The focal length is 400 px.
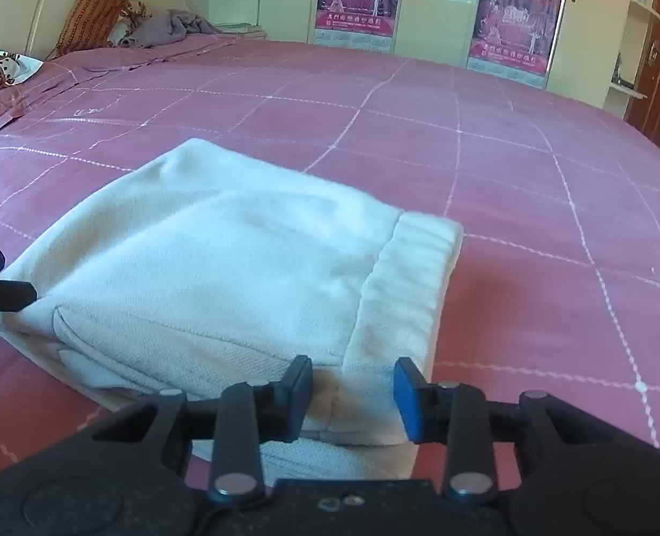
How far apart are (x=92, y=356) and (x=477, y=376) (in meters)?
0.189

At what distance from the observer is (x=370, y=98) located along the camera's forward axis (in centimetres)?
61.9

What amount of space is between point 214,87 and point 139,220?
51.3cm

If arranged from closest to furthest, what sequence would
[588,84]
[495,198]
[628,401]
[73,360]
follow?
1. [73,360]
2. [628,401]
3. [495,198]
4. [588,84]

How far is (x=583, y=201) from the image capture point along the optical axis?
15.96 inches

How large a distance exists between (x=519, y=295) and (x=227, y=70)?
77.2 cm

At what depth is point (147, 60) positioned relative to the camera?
913 mm

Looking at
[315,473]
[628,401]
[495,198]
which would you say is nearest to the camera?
[315,473]

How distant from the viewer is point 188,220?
22.7 cm

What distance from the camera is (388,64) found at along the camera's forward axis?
3.311 ft

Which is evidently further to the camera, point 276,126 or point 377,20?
point 377,20

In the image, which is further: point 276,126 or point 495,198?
point 276,126

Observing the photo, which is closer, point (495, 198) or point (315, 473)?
point (315, 473)

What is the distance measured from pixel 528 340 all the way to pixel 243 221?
0.610 ft

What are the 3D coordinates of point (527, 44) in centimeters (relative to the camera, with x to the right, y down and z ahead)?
(88.6, -104.5, 146.9)

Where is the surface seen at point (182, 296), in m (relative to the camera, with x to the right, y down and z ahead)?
(-0.069, 0.013, 0.178)

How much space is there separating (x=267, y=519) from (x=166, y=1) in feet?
6.240

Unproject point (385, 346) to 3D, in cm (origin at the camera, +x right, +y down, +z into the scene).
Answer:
(2.1, 3.0, 15.2)

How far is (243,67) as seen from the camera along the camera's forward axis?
0.806 meters

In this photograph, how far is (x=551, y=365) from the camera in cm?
20.4

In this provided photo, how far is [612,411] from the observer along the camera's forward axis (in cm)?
17.3

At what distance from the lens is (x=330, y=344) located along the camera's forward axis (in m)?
0.158

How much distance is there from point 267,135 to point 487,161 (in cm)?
27.8
